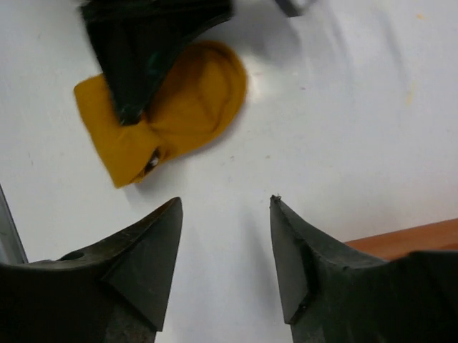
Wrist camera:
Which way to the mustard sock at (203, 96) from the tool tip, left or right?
Confirmed: left.
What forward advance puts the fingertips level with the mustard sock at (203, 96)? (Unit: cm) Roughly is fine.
Around 12cm forward.
